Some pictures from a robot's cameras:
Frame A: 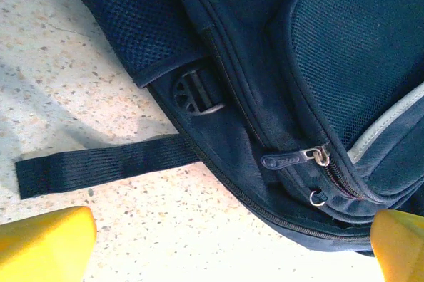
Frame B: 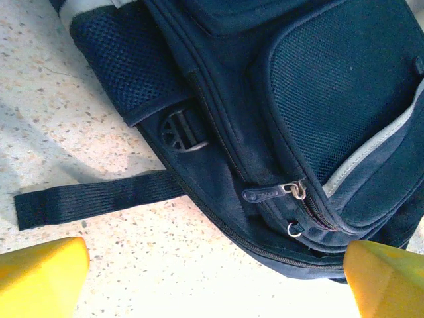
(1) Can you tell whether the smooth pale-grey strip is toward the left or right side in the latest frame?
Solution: right
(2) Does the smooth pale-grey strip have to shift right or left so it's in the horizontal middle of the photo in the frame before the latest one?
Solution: left
